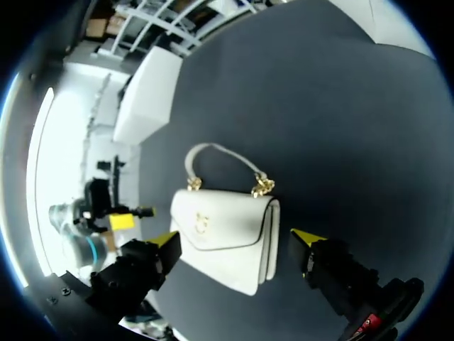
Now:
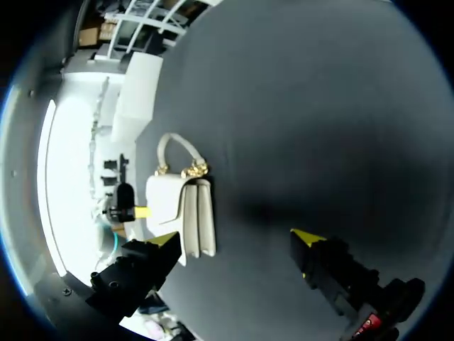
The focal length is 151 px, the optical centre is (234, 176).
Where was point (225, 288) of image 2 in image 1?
[267, 303]
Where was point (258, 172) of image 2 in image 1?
[325, 192]
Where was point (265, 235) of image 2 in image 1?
hidden
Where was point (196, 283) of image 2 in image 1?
[224, 301]
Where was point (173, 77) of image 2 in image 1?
[201, 79]
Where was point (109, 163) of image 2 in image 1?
[103, 164]
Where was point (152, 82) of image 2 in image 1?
[169, 82]
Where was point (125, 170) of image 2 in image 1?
[119, 173]
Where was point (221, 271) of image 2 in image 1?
[266, 287]
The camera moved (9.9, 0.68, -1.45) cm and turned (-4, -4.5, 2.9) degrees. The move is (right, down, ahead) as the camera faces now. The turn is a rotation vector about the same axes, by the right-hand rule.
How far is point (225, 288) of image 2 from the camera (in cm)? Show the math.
Same point in image 1: (267, 303)
Lens distortion: too large to triangulate
Depth ≈ 21.2 cm
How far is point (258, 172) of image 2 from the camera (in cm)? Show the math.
Same point in image 1: (325, 192)
Lens distortion: too large to triangulate
Depth ≈ 16.8 cm
